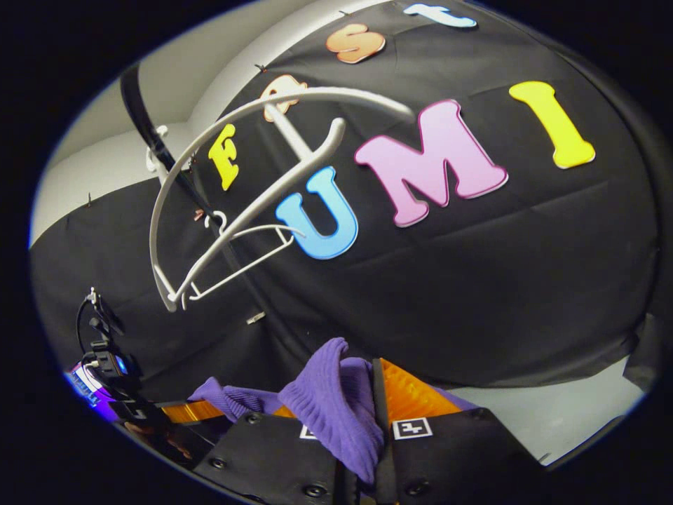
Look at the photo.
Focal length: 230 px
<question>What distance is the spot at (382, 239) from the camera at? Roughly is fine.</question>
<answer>Estimated at 62cm.</answer>
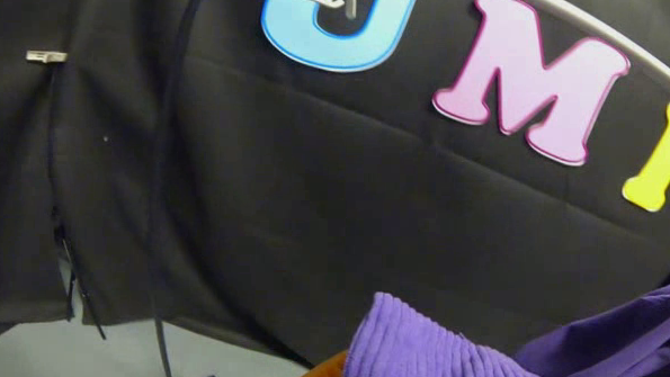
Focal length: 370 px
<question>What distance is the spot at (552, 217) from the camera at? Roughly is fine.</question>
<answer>Estimated at 63cm.</answer>
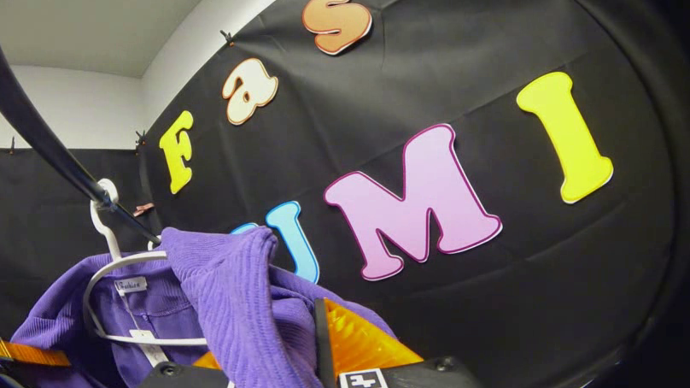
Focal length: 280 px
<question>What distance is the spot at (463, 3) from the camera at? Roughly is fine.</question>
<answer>Estimated at 48cm.</answer>
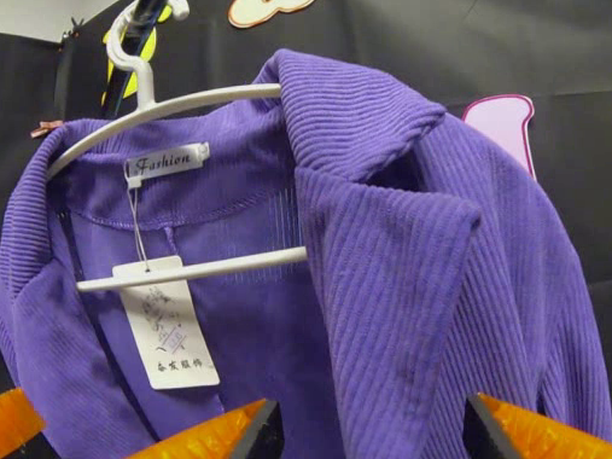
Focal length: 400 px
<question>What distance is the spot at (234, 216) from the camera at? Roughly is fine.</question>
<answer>Estimated at 19cm.</answer>
